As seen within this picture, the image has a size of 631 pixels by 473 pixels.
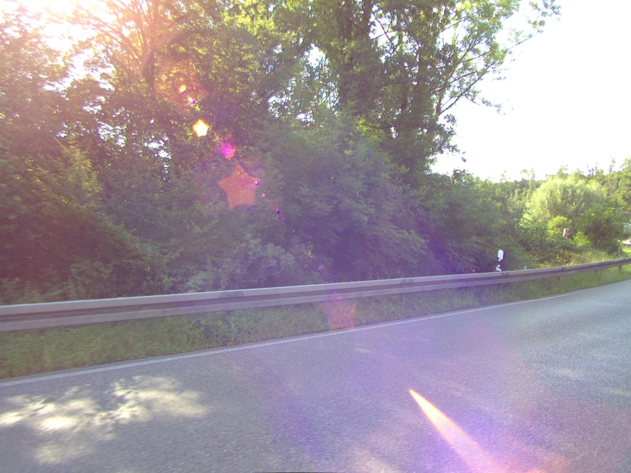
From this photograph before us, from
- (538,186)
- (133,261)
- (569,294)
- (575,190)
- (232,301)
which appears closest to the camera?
(232,301)

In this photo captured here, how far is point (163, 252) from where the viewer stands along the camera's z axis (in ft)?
26.8

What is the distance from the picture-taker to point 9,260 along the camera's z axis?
290 inches

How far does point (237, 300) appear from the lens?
6.15 m

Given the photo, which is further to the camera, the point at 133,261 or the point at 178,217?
the point at 178,217

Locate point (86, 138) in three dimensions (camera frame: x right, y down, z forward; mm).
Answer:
(-7797, -3209, 12947)

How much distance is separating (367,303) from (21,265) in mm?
7112

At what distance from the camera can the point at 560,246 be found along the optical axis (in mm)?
27395

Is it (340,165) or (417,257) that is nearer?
(340,165)

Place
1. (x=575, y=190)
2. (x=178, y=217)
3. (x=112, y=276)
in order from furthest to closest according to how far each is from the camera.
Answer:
1. (x=575, y=190)
2. (x=178, y=217)
3. (x=112, y=276)

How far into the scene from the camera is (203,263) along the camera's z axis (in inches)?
341

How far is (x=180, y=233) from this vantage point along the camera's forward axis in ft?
28.6

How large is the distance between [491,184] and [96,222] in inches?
1300

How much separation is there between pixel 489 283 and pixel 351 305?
509 cm

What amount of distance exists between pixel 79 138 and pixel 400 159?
34.9ft

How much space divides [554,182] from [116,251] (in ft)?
203

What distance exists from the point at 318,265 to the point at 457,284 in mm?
4037

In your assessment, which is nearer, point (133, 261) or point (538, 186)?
point (133, 261)

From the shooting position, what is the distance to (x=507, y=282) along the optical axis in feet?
37.9

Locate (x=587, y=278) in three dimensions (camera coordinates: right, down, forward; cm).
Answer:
(1001, 150, 1473)

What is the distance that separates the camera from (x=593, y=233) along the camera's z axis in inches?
1113

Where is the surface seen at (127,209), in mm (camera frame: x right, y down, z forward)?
(-4009, -547, 8136)

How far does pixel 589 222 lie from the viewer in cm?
2787
